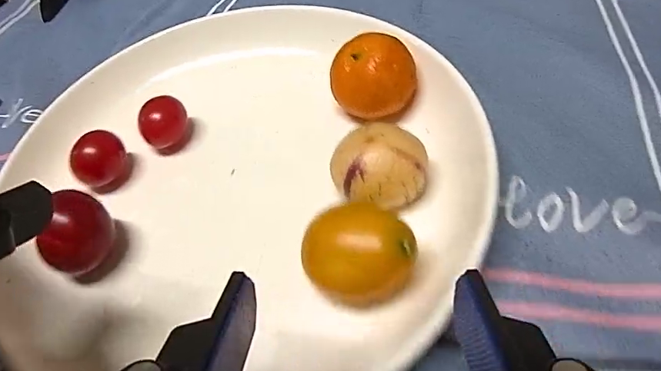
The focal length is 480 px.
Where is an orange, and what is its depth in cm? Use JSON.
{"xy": [372, 74], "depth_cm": 22.2}
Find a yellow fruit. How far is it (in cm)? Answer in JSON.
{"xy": [360, 251], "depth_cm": 15.7}
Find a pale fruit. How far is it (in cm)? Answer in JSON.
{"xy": [378, 165], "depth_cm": 18.8}
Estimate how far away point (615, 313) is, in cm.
15.9
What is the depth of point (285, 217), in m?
0.21
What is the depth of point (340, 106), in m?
0.24
